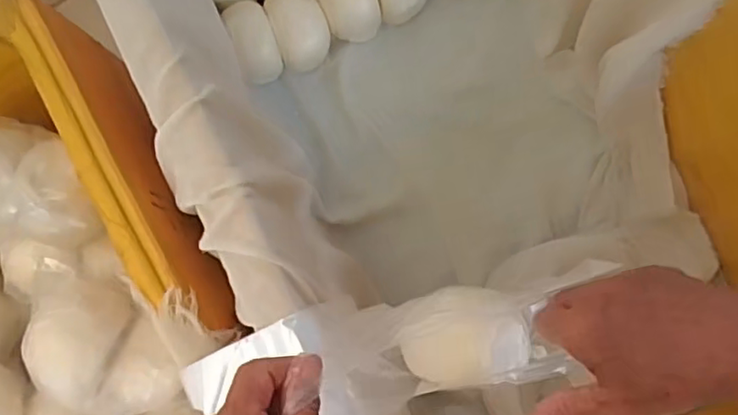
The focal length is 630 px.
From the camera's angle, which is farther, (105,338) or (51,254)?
(51,254)

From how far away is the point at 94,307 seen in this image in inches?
18.60

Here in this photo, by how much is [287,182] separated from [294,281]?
18.4 centimetres

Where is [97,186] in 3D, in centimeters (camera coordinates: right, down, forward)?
(-20.1, -1.5, 47.0)

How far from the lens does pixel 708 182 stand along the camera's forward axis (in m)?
0.637

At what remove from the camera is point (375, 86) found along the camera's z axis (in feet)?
2.407

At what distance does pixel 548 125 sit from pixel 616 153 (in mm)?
78

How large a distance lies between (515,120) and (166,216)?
15.75 inches

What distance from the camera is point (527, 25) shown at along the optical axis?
28.16 inches

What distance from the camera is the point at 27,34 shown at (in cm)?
48.9

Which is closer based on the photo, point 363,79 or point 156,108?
point 156,108

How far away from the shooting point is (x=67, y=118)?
0.483 meters

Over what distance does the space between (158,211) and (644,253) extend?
1.608ft

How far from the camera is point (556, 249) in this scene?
66.6 centimetres

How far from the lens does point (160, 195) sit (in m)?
0.510

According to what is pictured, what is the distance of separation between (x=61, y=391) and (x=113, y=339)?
5.2 centimetres

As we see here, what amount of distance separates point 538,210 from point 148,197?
16.49 inches

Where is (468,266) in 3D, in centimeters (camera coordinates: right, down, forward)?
(11.1, 6.6, 69.9)

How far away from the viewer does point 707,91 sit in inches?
22.62

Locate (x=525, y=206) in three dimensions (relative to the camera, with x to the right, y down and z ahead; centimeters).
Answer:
(17.5, -0.1, 70.6)

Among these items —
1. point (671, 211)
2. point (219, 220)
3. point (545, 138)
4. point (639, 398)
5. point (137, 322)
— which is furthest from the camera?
point (545, 138)

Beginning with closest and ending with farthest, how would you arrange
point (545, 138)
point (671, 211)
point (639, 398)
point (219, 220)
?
point (639, 398), point (219, 220), point (671, 211), point (545, 138)

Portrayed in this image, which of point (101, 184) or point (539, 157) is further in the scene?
point (539, 157)
